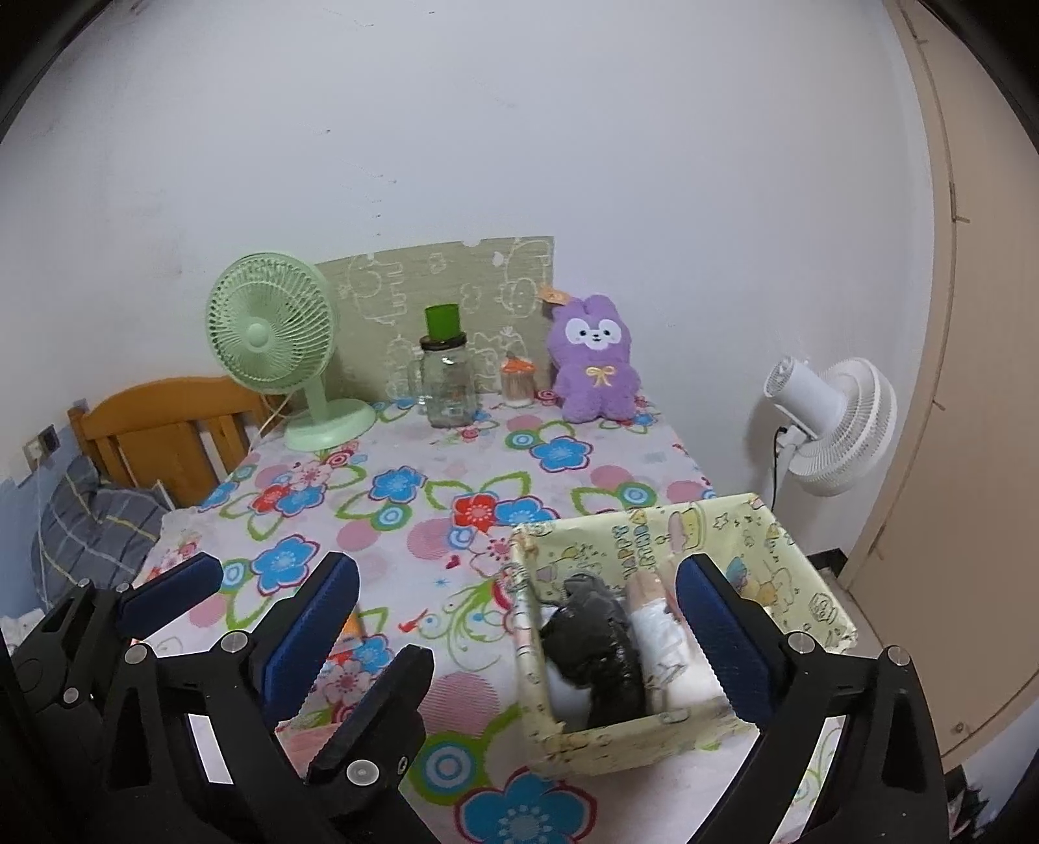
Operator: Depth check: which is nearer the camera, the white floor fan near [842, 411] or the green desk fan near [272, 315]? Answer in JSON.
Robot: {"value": "green desk fan"}
